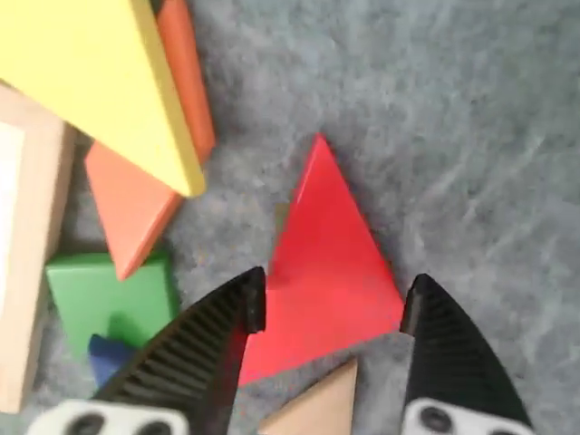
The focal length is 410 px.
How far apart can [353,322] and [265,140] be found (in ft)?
0.214

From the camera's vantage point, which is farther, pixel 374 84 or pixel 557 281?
pixel 557 281

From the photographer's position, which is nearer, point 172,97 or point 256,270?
point 172,97

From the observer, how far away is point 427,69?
0.348 ft

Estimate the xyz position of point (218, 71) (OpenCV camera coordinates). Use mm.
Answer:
(-17, -37, 108)

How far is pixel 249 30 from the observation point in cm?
10.4

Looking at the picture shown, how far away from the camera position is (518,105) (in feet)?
0.357

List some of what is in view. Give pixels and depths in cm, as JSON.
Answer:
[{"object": "red triangle", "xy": [331, 245], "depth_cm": 12.1}]

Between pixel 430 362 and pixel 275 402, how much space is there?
0.090 metres

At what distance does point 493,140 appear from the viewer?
0.113 metres

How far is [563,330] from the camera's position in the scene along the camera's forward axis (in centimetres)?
13.8

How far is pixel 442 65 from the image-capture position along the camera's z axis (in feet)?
0.346

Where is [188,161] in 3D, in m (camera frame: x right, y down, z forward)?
(-0.023, -0.012, 0.097)

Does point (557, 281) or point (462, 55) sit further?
point (557, 281)

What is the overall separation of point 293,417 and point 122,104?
121 mm

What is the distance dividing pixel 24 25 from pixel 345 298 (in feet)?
0.363

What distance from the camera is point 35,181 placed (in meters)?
0.112

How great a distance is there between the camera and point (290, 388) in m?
0.155
